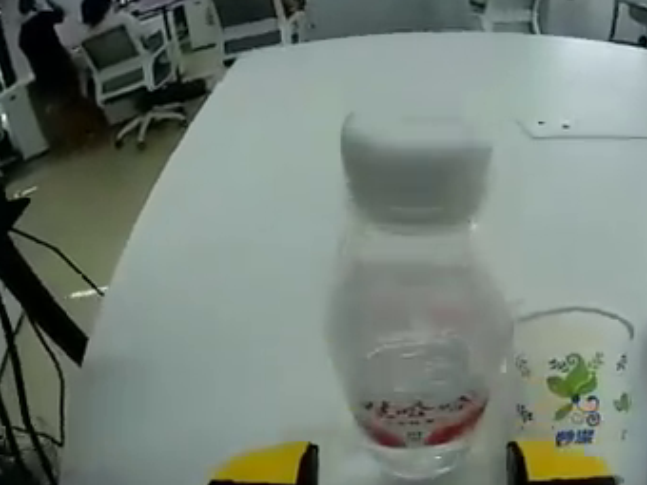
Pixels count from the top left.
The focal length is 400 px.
Prompt: camera to pixel (111,286) longer than camera to pixel (120,134)?
Options: No | Yes
Response: No

Prompt: Does pixel (524,107) lie farther from the camera than pixel (543,288)?
Options: No | Yes
Response: Yes

Prompt: What's the camera depth reading for pixel (177,404)?
Options: 419 mm | 126 mm | 230 mm
Response: 230 mm

Prompt: Tell me if pixel (590,276) is nearer to the camera than 400 mm.
Options: Yes | No
Response: Yes

Prompt: Depth of pixel (490,48) from the viewer?
Options: 1234 mm | 735 mm
Response: 735 mm

Prompt: Distance between pixel (120,134) and pixel (524,107) please
Options: 716 mm | 1153 mm | 1856 mm | 2990 mm
Response: 2990 mm

Prompt: What's the distance between pixel (490,48) and pixel (590,276)?
Options: 1455 mm | 3123 mm | 316 mm | 678 mm
Response: 678 mm

